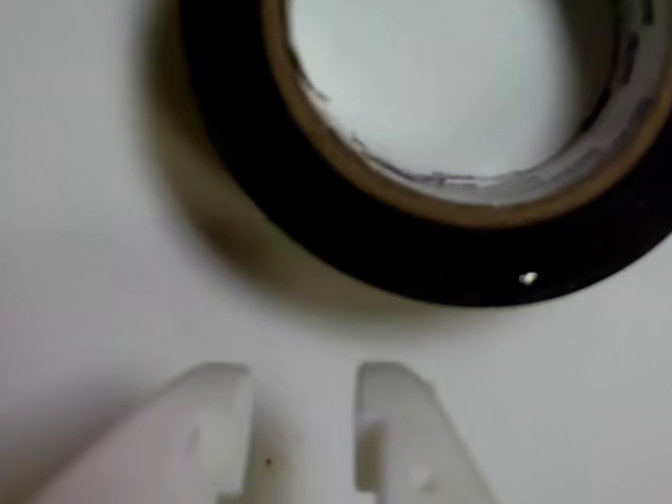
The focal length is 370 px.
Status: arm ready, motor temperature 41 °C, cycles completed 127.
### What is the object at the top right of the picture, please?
A roll of black tape

### Which of the roll at (455, 254) and the spot at pixel (404, 111) is at the greater distance from the camera? Answer in a sentence.
The farther one is the spot at pixel (404, 111).

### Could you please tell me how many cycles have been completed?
127 cycles

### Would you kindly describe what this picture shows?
A roll of black tape lies on a pale surface, with two white gripper fingers reaching in from the bottom edge.

### Which has the larger distance to the camera, the spot at pixel (477, 48) or the spot at pixel (263, 272)? Answer in a sentence.
I think the spot at pixel (477, 48).

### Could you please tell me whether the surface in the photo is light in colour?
Yes, the surface is light in colour.

